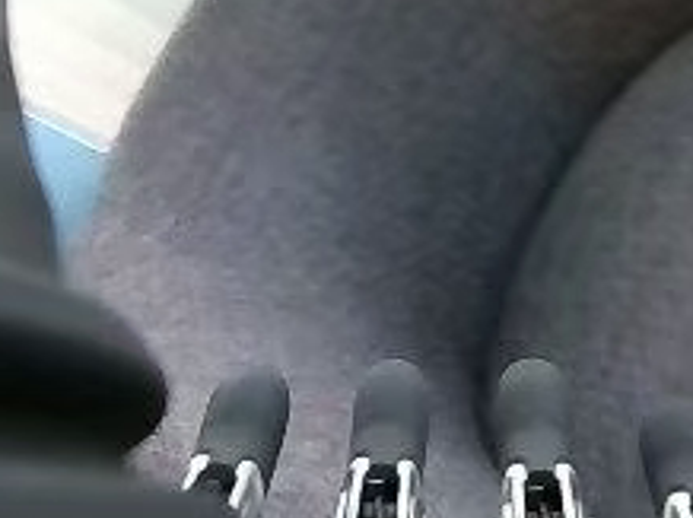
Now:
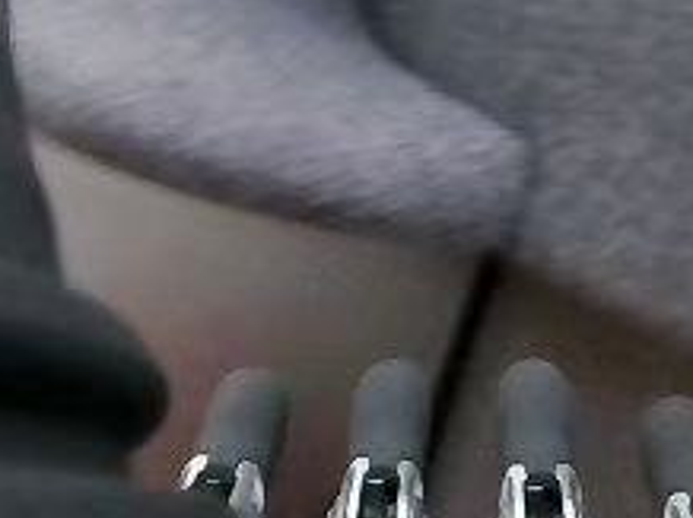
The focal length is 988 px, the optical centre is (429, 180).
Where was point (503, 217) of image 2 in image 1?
out of view
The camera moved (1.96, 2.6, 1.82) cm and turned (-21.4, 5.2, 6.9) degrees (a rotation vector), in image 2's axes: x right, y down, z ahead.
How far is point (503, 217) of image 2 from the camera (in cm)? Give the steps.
Same point in image 1: out of view, so can't triangulate
Depth ~ 54.2 cm
